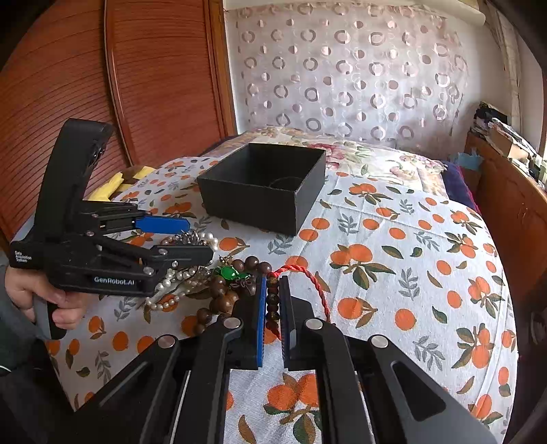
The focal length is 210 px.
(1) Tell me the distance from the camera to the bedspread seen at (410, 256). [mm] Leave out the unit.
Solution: 191
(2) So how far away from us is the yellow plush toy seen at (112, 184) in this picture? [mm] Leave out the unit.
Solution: 504
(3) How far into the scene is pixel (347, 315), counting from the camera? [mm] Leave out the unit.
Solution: 154
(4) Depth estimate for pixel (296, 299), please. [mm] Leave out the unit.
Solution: 98
